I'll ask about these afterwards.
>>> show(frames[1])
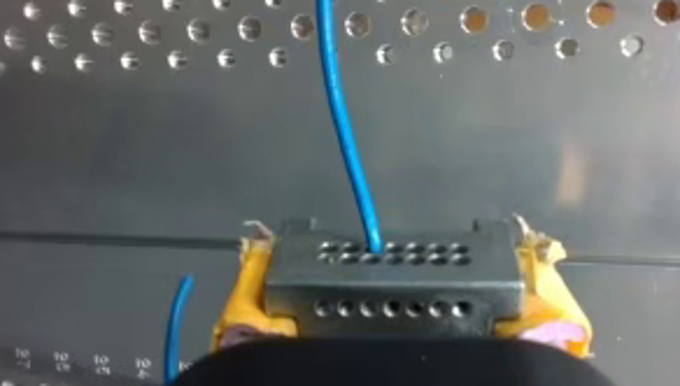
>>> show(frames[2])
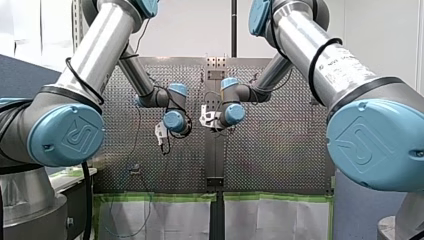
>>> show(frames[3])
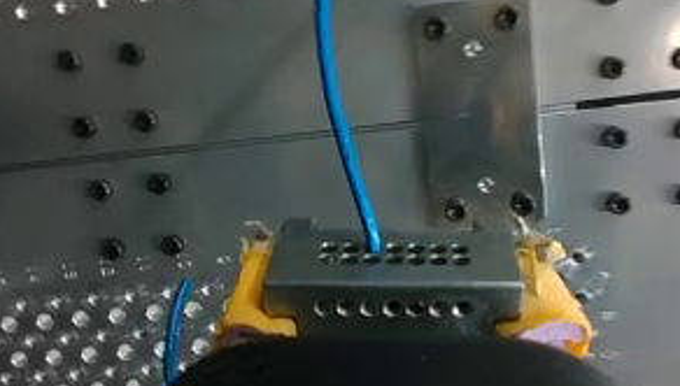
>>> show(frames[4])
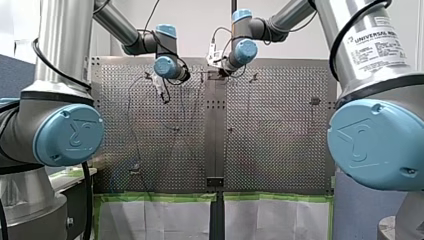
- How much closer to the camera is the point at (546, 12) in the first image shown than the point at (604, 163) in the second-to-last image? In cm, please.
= 8.1
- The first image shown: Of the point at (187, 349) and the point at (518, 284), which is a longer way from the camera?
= point at (187, 349)
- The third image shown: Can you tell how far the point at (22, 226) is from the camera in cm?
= 37.0
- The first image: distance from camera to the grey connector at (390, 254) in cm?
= 12.2
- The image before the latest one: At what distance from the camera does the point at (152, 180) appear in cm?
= 35.2
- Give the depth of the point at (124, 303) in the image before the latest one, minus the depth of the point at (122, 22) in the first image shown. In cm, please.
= 6.8
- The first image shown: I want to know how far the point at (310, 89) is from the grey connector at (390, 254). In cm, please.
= 16.6
